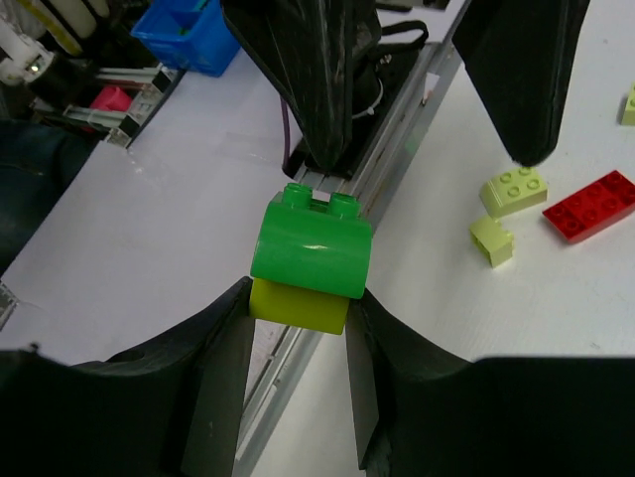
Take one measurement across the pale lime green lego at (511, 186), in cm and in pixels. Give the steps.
Actual size ≈ 3.6 cm
Edges: (506, 172), (520, 210)
Apparent size = √((520 - 506)² + (210 - 172)²) = 40 px
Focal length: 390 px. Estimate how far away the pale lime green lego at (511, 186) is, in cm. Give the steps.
Distance = focal length · actual size / apparent size = 390 · 3.6 / 40 = 35.1 cm
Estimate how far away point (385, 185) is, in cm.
42.5
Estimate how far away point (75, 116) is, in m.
0.825
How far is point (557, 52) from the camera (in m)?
0.120
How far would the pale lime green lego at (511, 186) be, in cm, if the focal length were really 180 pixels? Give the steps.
Distance = focal length · actual size / apparent size = 180 · 3.6 / 40 = 16.2 cm
